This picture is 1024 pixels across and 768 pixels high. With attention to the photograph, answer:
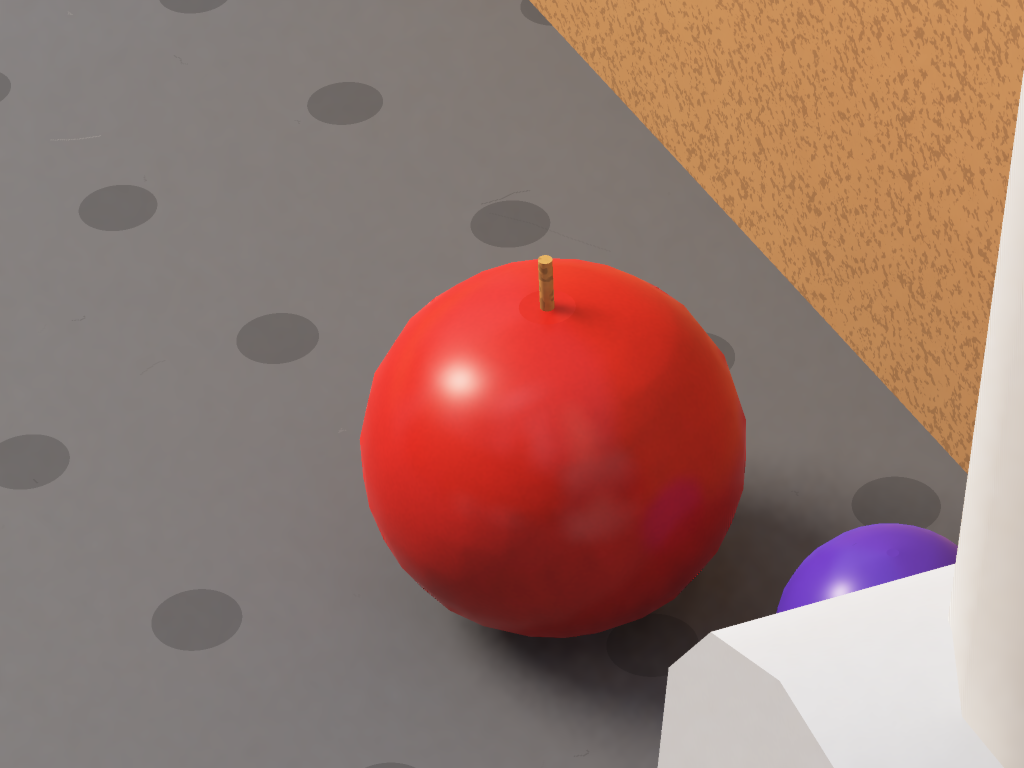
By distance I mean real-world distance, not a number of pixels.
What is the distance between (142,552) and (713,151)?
0.15 metres

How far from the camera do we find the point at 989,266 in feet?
2.09

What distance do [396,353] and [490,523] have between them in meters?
0.04

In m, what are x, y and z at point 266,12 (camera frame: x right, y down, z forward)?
(-0.055, -0.084, 0.807)

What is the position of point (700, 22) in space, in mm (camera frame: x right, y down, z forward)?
(38, -73, 722)

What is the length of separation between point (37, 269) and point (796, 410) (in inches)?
6.36

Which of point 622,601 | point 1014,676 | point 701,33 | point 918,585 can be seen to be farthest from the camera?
point 701,33

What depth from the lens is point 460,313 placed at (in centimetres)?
61.8

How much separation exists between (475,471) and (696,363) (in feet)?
0.14

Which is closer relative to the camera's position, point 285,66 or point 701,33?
point 701,33

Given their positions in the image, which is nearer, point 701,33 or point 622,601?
point 622,601

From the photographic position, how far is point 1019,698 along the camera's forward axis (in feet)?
1.27

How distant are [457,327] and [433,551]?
0.127 ft

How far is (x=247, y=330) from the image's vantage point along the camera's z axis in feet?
2.35

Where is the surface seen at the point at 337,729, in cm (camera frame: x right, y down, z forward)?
(-3.1, 6.0, 62.5)

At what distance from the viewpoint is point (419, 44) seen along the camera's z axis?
794 millimetres

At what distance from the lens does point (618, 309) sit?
2.018ft

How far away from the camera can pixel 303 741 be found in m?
0.62

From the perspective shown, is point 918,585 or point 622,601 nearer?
point 918,585

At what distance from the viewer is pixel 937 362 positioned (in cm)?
66.9

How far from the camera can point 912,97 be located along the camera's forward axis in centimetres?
64.5

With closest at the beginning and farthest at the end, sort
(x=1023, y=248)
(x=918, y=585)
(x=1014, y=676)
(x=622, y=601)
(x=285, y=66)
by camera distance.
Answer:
1. (x=1023, y=248)
2. (x=1014, y=676)
3. (x=918, y=585)
4. (x=622, y=601)
5. (x=285, y=66)

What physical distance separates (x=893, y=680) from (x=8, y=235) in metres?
0.37
